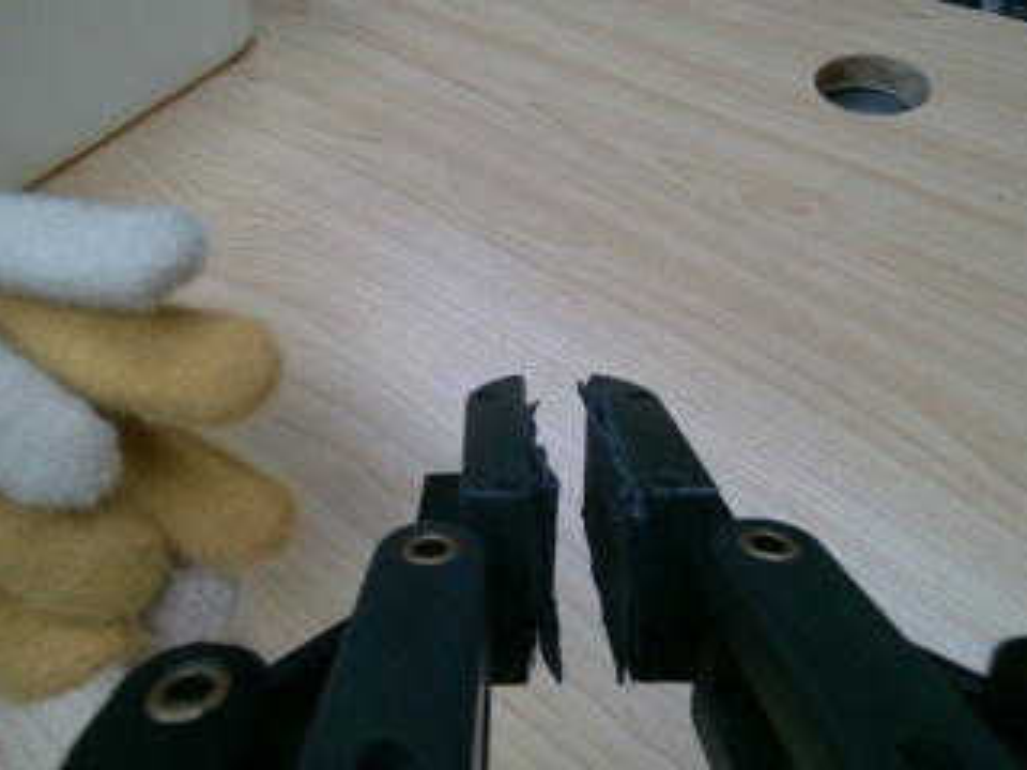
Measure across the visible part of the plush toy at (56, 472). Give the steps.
Actual span ≈ 9.4 cm
Edges: (56, 200), (56, 691)
Span in the image = 691 - 200 = 491 px
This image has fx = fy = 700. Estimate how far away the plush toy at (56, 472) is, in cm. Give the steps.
Distance = focal length × actual span / span in the image = 700 × 9.4 / 491 = 13.4 cm
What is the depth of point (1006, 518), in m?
0.199
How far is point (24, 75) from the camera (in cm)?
30.6
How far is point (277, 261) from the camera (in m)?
0.287
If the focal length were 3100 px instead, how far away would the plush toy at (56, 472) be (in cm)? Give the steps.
Distance = focal length × actual span / span in the image = 3100 × 9.4 / 491 = 59.3 cm
